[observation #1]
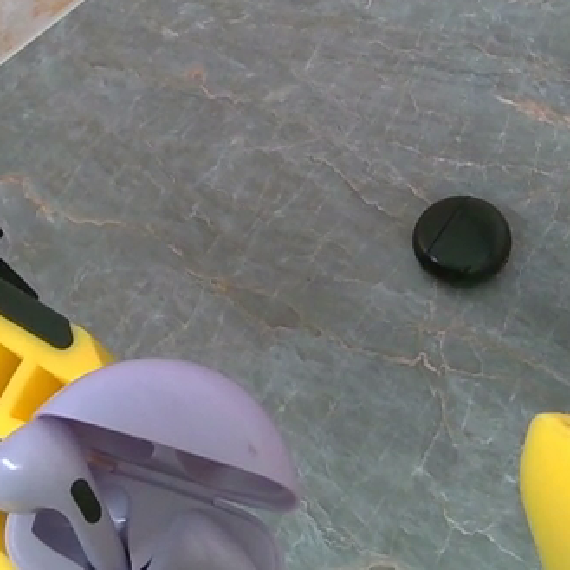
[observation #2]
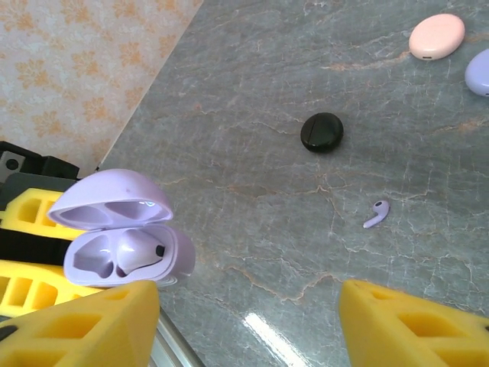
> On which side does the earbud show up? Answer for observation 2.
Right
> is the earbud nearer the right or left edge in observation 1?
Left
